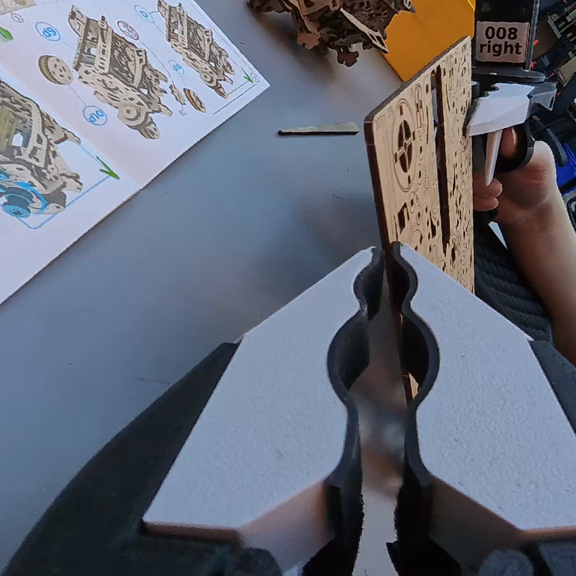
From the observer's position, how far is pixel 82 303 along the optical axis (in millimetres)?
171

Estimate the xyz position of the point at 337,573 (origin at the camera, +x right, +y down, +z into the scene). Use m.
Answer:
(0.020, 0.102, 0.175)

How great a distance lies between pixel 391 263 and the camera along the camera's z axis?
0.123m

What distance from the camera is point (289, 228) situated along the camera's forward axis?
0.262 meters

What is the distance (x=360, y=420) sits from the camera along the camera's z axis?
22.6 cm

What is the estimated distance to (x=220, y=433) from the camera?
81mm

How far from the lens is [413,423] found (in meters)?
0.076

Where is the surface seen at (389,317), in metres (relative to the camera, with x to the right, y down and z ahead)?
(0.063, 0.018, 0.286)

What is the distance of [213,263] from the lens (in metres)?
0.216

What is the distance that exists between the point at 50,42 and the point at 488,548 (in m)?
0.225

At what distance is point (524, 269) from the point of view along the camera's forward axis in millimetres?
444

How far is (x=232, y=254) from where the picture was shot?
0.226 metres

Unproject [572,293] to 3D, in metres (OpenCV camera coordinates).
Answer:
(0.276, 0.006, 0.431)
